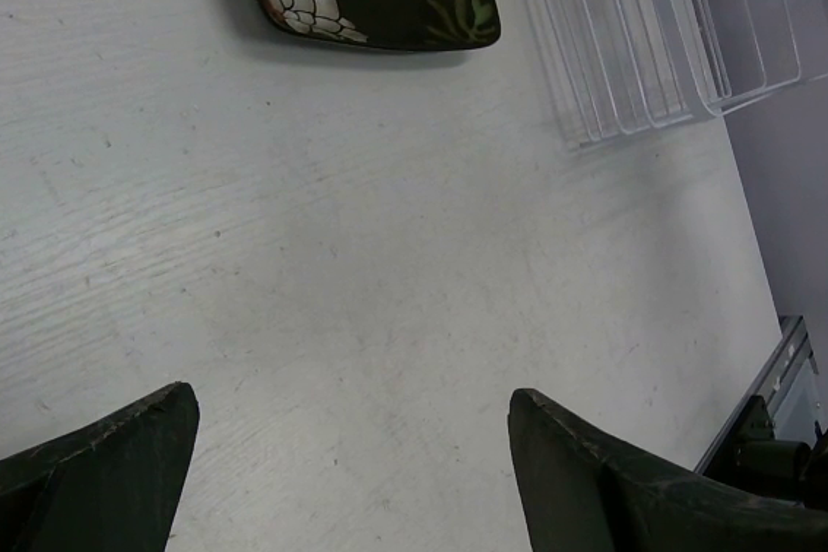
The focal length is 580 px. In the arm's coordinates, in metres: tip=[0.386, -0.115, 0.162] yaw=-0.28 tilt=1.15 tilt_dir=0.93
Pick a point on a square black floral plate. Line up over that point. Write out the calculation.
Square black floral plate: pixel (396, 15)
Where the gripper would land: (165, 406)
Error right in the image ≈ 0.124 m
Error up in the image ≈ 0.245 m
Image right, in the arm's axes = (cos(yaw), sin(yaw)) = (cos(-0.28), sin(-0.28)) = (0.961, -0.276)
Image up, in the arm's axes = (-sin(yaw), cos(yaw)) = (0.276, 0.961)
Move = error right × image right + error up × image up = 0.124 × (0.961, -0.276) + 0.245 × (0.276, 0.961) = (0.187, 0.201) m
Target = tip + move = (0.386, -0.115) + (0.187, 0.201) = (0.573, 0.086) m
Distance to move = √(0.187² + 0.201²) = 0.275 m
Already lined up (within 0.02 m)? 0.275 ≥ 0.02, so no
